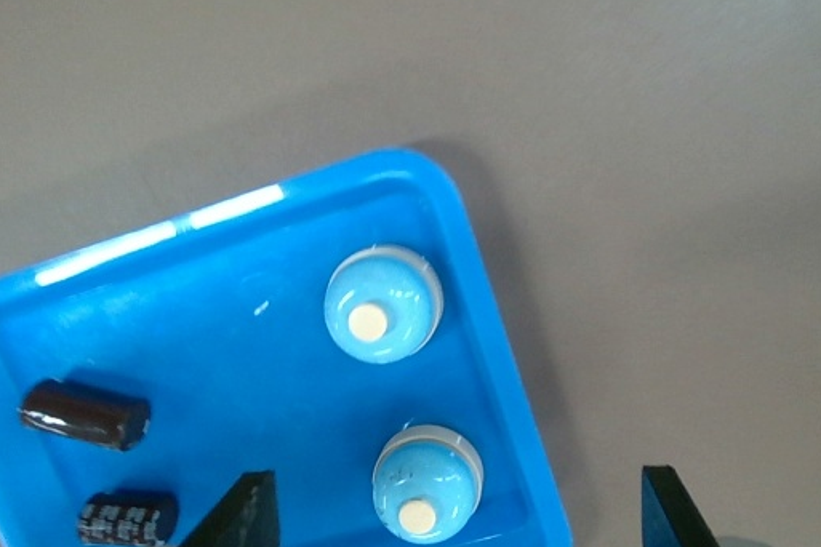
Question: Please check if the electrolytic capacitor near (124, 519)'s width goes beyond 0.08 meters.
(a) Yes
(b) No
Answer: (b)

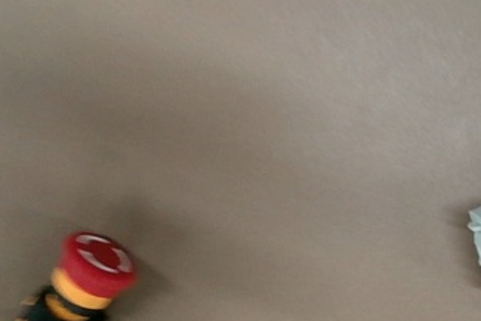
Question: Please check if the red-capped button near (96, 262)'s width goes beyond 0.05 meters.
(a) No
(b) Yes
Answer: (a)

